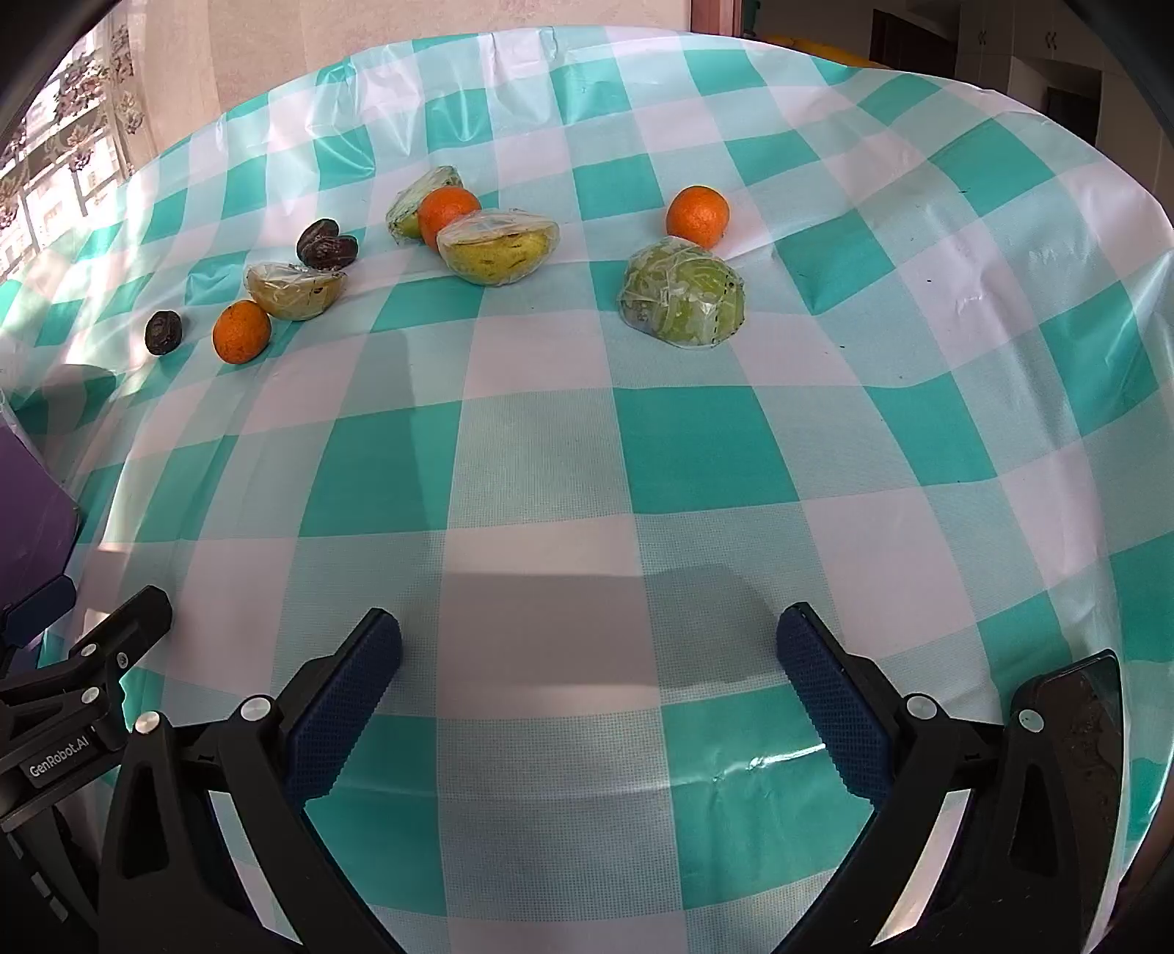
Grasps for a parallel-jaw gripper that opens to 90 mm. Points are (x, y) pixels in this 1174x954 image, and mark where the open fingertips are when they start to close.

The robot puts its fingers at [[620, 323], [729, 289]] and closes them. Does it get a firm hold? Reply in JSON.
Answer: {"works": true}

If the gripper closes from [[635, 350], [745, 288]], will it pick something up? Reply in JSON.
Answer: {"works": true}

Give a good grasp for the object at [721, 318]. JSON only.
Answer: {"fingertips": [[601, 276], [770, 336]]}

